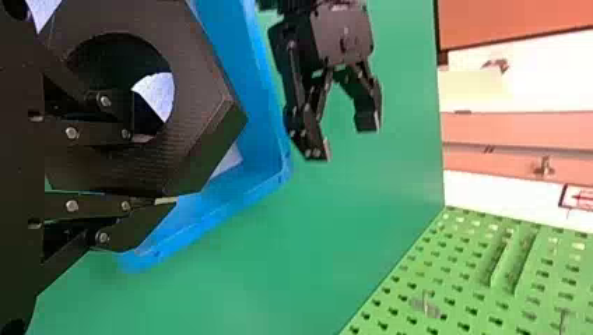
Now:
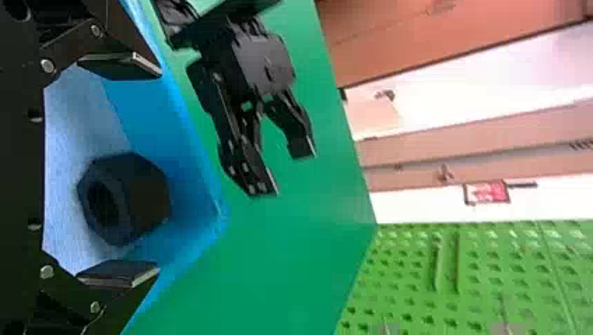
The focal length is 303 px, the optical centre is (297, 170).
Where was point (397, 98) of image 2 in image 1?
[510, 71]
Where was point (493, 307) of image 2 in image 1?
[550, 320]
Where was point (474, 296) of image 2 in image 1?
[532, 303]
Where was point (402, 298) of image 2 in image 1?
[450, 282]
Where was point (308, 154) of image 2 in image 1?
[373, 129]
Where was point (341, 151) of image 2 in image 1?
[422, 123]
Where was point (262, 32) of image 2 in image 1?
[345, 1]
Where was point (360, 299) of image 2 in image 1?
[406, 271]
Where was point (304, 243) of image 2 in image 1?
[361, 207]
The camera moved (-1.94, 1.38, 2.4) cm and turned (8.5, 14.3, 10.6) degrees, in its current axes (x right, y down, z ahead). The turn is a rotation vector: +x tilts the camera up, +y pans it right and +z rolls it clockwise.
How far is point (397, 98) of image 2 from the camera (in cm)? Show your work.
In image 1: (510, 71)
Lens distortion: small
With the camera's turn undone = (510, 71) rotated by (-8.5, -14.3, -10.6) degrees = (393, 102)
Shift in x = 393 - 397 = -4 px, too small to triangulate
Depth by eye ~ 258.3 cm
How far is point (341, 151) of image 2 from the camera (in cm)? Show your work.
In image 1: (422, 123)
Lens distortion: small
With the camera's turn undone = (422, 123) rotated by (-8.5, -14.3, -10.6) degrees = (334, 156)
Shift in x = 334 - 341 = -7 px, too small to triangulate
Depth by eye ~ 95.8 cm
